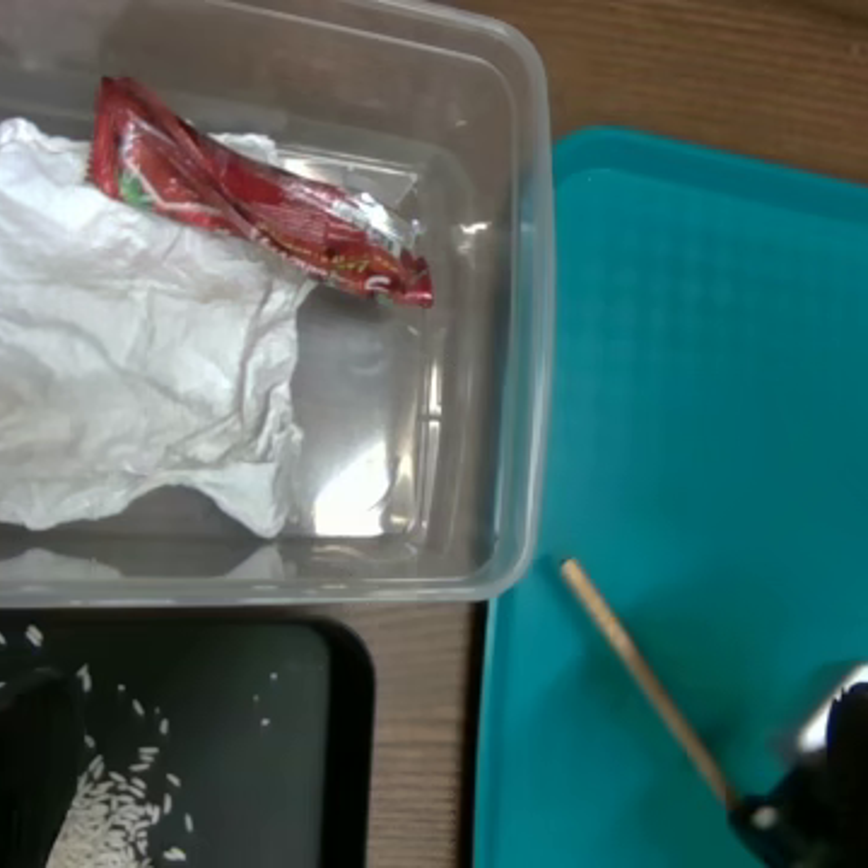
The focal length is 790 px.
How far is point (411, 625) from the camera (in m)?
0.335
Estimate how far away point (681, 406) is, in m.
0.381
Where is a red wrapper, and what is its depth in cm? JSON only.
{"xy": [162, 167], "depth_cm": 28.2}
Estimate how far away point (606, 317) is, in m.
0.372
